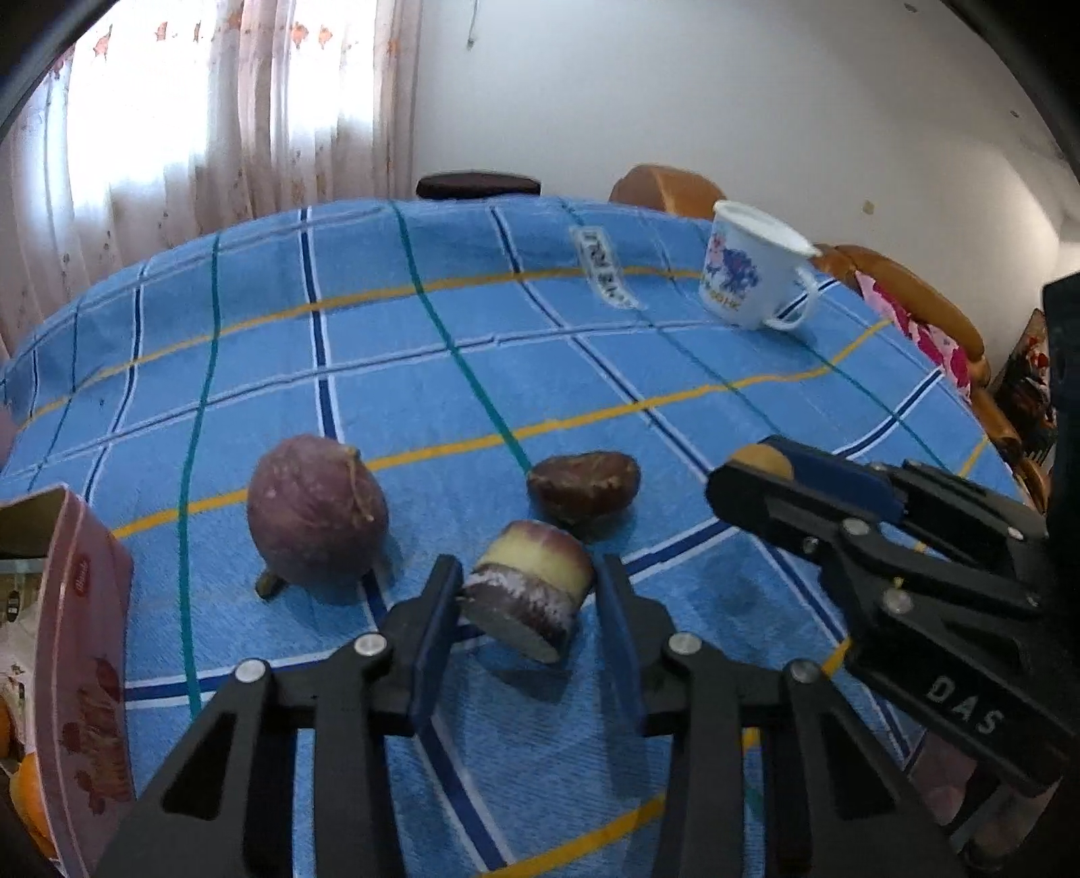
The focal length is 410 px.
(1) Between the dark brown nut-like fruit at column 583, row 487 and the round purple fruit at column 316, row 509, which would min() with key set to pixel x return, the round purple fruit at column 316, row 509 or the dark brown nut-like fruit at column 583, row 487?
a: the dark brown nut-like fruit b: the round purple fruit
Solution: b
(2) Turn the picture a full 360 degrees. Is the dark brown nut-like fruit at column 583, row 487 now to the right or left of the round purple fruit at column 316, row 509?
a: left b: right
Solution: b
